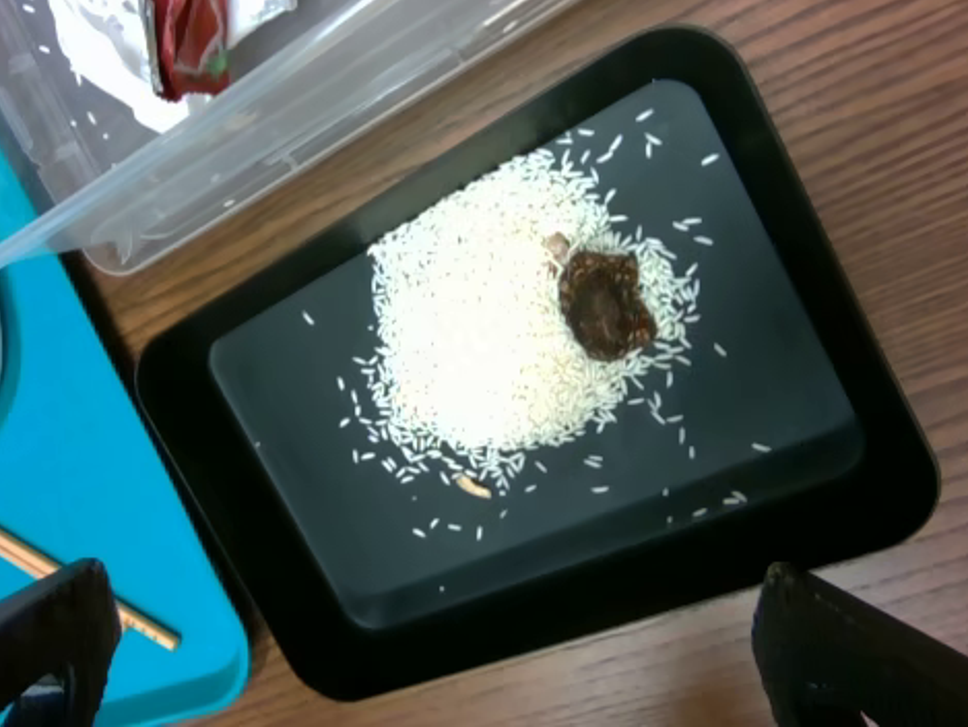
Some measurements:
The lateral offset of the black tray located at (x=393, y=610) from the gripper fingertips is 2 cm left.
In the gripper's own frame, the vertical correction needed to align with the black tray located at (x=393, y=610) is 18 cm down.
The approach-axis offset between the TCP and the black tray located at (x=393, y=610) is 18 cm.
